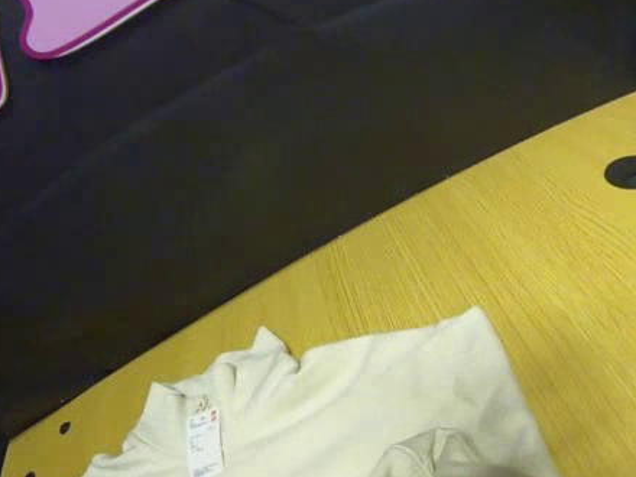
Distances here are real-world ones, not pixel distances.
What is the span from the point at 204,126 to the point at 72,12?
0.158m

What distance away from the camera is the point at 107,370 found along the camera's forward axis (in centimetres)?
54.0

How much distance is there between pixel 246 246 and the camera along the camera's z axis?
47.1cm

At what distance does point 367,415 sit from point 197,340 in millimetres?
275

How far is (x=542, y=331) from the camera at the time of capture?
27.3 centimetres

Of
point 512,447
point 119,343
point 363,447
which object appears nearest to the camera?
point 512,447

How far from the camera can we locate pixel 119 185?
1.210 ft

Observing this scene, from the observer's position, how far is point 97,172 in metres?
0.352

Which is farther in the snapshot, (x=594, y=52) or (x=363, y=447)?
(x=594, y=52)

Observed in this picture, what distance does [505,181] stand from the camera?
1.414 feet

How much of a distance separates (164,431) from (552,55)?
1.865ft

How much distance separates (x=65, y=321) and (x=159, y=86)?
306 mm

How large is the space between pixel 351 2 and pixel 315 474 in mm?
390

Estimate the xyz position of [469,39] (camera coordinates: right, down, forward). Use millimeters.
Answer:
(126, -209, 369)

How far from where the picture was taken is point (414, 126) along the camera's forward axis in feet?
1.392

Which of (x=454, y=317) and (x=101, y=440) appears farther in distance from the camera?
(x=101, y=440)

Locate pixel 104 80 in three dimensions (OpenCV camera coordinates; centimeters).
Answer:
(-16.1, -13.8, 30.3)

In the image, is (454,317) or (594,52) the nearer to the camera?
(454,317)

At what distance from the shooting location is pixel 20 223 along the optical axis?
350mm

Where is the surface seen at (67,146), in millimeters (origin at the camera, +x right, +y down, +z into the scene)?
(-201, -89, 326)

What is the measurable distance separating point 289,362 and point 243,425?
7.1 centimetres

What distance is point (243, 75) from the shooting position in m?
0.341

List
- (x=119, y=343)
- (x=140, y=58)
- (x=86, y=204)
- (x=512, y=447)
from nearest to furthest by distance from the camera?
1. (x=512, y=447)
2. (x=140, y=58)
3. (x=86, y=204)
4. (x=119, y=343)
